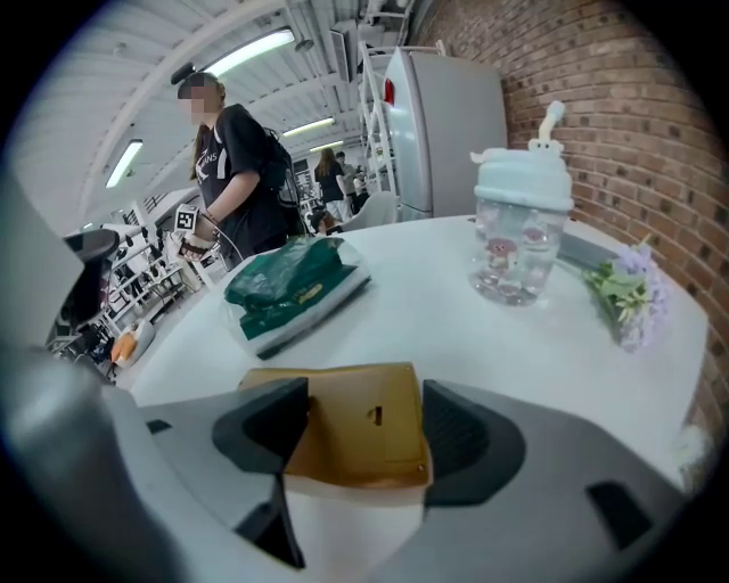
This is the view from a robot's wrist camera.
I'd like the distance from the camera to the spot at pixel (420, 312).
176 mm

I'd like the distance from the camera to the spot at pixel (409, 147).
714 mm

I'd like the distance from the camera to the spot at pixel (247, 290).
148 mm

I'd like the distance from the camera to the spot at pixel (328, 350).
158 mm

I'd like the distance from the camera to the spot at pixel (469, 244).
291 mm

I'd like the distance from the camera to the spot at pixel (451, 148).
622 mm

